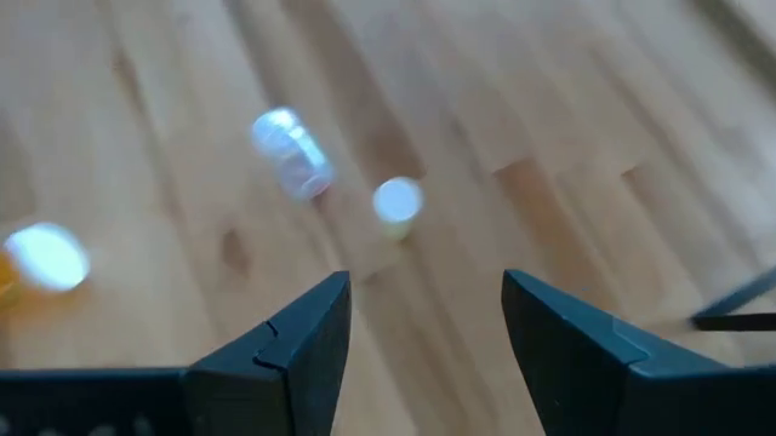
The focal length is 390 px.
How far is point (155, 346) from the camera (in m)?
0.261
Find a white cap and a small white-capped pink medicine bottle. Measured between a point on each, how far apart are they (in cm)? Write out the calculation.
White cap: at (46, 252), depth: about 25.1 cm
Small white-capped pink medicine bottle: at (284, 141), depth: about 27.4 cm
Gap across the image: about 16.6 cm
Depth gap = 27.4 - 25.1 = 2.3 cm
Distance = sqrt(gap across the image^2 + depth gap^2) = sqrt(16.6^2 + 2.3^2) = 16.8 cm
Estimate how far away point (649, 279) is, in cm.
28.4
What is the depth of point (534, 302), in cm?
8.6
